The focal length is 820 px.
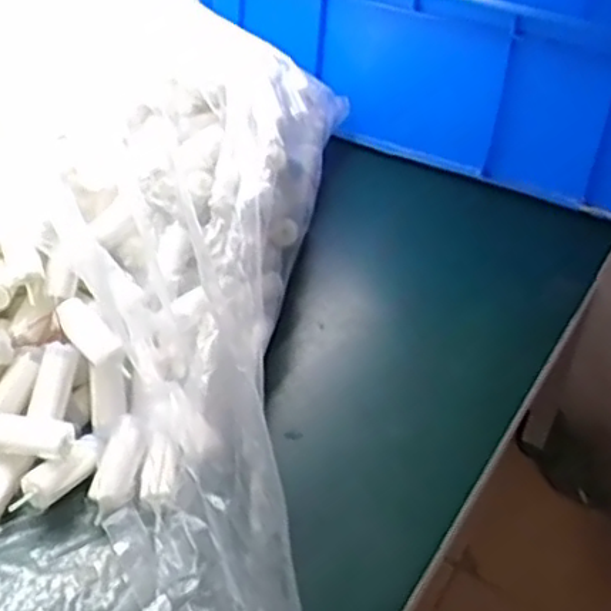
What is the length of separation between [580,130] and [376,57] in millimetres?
238

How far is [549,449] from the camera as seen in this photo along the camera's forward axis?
152.3 cm

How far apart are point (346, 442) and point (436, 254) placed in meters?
0.32

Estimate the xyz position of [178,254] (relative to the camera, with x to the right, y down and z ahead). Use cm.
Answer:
(-7.5, -3.1, 48.2)

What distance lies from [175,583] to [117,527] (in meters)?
0.04

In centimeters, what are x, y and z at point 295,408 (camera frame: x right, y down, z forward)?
(-0.7, 6.5, 52.9)

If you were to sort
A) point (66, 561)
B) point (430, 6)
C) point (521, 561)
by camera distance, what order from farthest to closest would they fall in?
point (521, 561), point (430, 6), point (66, 561)

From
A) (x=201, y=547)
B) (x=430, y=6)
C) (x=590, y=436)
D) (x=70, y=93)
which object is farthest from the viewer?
(x=590, y=436)

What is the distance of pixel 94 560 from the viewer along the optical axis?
427 mm

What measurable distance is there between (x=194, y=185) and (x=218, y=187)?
1.7 cm

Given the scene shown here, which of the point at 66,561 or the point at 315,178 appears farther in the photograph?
the point at 315,178

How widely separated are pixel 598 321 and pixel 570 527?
0.33 meters

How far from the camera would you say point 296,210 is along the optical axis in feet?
1.91

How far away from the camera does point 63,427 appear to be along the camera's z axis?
0.44 m

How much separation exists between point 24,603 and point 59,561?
0.084ft

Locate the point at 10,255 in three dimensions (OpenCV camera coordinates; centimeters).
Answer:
(-18.1, -3.1, 49.4)

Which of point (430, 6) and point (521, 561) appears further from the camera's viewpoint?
point (521, 561)

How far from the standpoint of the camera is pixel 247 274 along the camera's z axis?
0.47m

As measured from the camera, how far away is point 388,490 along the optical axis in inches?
18.85

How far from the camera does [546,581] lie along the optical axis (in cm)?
129.5

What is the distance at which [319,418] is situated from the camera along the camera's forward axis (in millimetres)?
524

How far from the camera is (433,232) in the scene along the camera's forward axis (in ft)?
2.55

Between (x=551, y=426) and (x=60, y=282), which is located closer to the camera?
(x=60, y=282)
